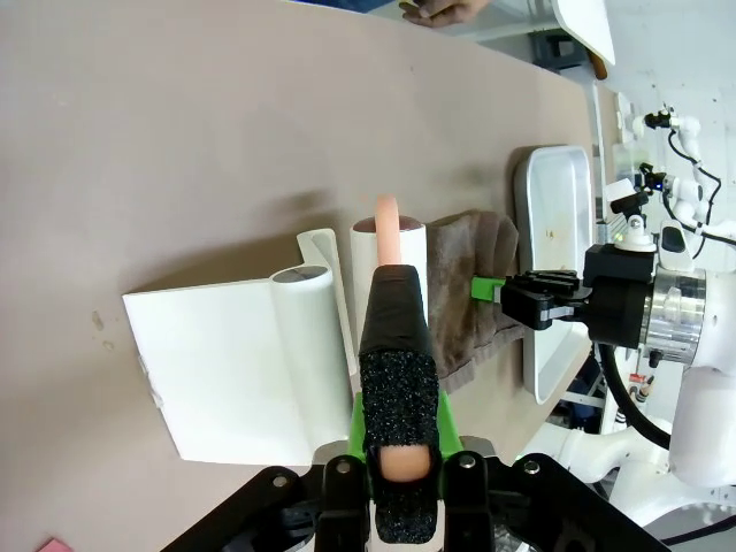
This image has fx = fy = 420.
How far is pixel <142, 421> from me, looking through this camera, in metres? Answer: It's roughly 0.197 m from the lens.
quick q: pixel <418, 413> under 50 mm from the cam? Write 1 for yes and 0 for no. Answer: 0
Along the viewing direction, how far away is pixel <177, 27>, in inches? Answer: I'd say 7.2 in.
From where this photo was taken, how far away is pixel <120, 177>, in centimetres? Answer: The camera is 17.8 cm from pixel <120, 177>.
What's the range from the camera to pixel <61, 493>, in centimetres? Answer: Close to 16.0 cm.
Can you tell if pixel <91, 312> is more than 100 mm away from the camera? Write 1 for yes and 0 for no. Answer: 1
